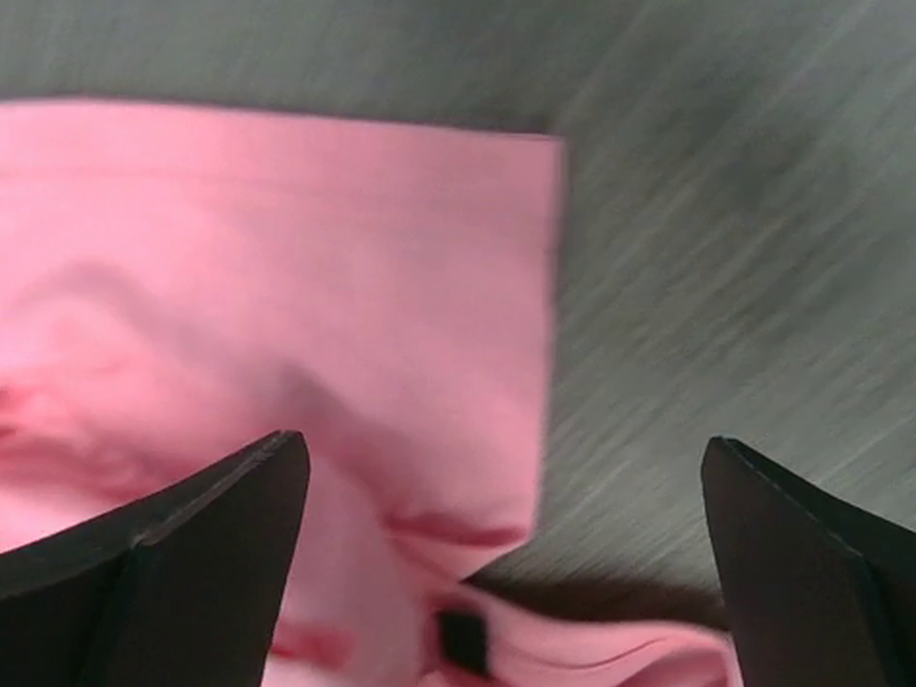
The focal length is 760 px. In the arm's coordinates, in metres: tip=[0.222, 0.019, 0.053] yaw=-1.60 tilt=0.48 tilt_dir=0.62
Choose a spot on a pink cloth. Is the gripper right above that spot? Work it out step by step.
Pink cloth: at (144, 289)
Where the gripper would land: (548, 373)
Offset right in the picture ≈ -0.106 m
Offset up in the picture ≈ 0.010 m
Picture right, in the arm's axes = (cos(yaw), sin(yaw)) = (cos(-1.60), sin(-1.60)) = (-0.029, -1.000)
Picture up, in the arm's axes = (-sin(yaw), cos(yaw)) = (1.000, -0.029)
Move = offset right · picture right + offset up · picture up = -0.106 · (-0.029, -1.000) + 0.010 · (1.000, -0.029) = (0.013, 0.106) m
Target = tip + move = (0.222, 0.019) + (0.013, 0.106) = (0.235, 0.125) m
Distance to move = √(0.013² + 0.106²) = 0.107 m
Lined up (within 0.02 m)? 0.107 ≥ 0.02, so no
